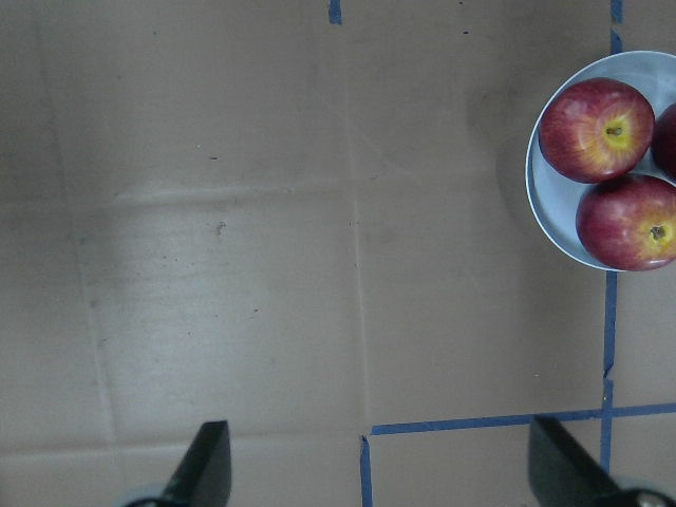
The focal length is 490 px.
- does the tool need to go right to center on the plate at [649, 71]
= Yes.
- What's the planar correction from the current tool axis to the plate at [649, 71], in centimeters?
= right: 24.2 and up: 18.4
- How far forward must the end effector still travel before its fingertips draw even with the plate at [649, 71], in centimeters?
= 26.7
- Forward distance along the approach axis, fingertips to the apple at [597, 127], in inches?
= 8.3
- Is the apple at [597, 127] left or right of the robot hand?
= right
